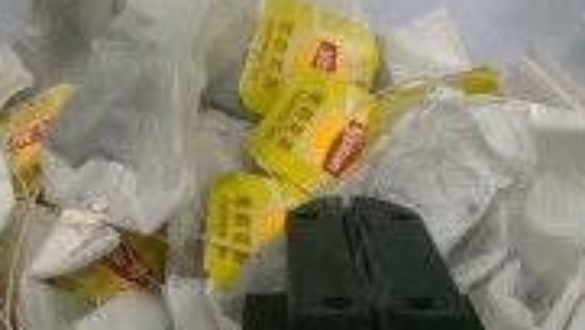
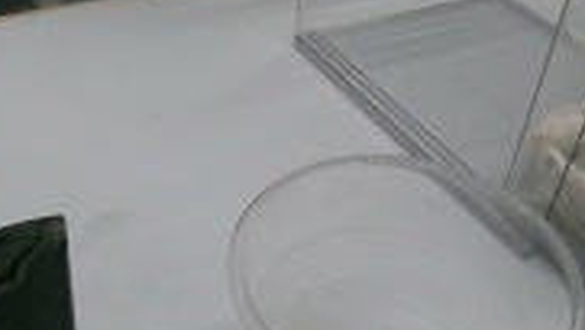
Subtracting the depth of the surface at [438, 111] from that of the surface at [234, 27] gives 0.110 m.
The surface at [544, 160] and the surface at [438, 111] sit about 0.058 m from each other.
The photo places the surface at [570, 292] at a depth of 0.138 m.
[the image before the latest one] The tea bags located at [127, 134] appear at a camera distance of 0.132 m.
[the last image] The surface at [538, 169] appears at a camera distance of 0.255 m.
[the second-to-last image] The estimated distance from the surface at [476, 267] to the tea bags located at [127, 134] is 0.067 m.
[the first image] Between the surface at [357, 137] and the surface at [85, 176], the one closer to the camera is the surface at [85, 176].
